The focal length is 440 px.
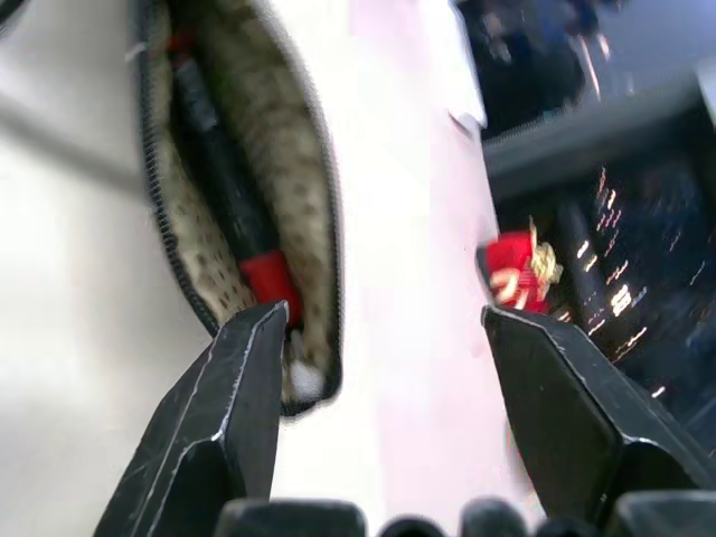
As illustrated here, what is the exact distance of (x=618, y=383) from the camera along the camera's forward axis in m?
0.067

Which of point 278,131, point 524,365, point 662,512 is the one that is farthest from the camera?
point 278,131

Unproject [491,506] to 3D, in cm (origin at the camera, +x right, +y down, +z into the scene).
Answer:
(1.7, 2.9, 5.4)

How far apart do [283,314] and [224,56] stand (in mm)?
114

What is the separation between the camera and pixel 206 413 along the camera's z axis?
62 millimetres

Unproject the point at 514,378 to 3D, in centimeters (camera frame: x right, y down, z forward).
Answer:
(3.3, 2.2, 8.9)

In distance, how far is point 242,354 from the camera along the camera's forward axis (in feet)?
0.237

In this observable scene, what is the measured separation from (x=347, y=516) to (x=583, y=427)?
0.038m

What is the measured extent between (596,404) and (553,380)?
1.0 centimetres

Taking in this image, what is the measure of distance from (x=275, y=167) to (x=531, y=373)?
0.389 feet

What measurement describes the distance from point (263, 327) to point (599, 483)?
0.193ft

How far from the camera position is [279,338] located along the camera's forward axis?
9.5 cm

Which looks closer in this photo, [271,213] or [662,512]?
[662,512]

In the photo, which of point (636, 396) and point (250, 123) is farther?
point (250, 123)

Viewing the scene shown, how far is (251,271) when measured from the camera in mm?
166

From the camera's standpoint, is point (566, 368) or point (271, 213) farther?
point (271, 213)

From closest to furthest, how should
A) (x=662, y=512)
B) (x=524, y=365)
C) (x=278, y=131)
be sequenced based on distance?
1. (x=662, y=512)
2. (x=524, y=365)
3. (x=278, y=131)

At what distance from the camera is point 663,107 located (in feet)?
3.181

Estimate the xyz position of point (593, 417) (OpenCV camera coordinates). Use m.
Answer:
(0.034, 0.021, 0.063)

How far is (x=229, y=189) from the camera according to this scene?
16.8 cm

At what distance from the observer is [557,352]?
73 millimetres

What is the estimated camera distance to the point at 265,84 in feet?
0.526
